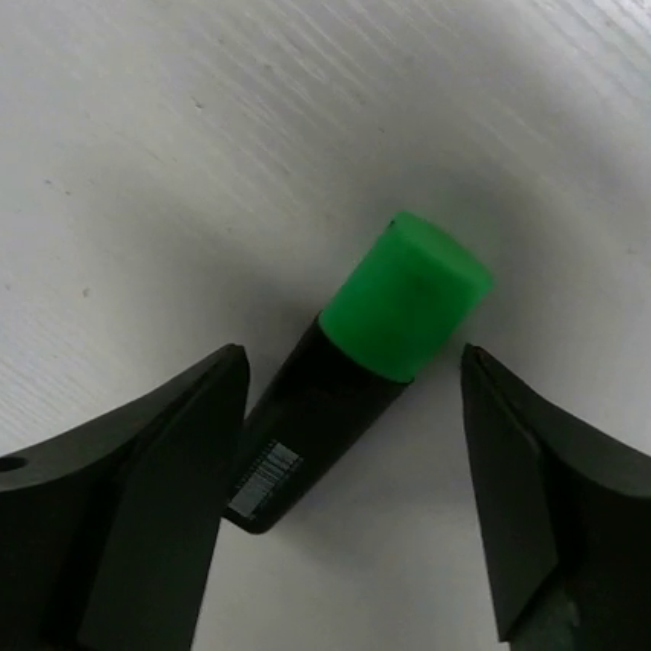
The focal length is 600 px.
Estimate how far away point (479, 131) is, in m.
0.126
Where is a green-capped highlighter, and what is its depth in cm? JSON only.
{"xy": [416, 284], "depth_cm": 12.8}
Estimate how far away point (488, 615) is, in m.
0.187
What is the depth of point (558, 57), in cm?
11.7
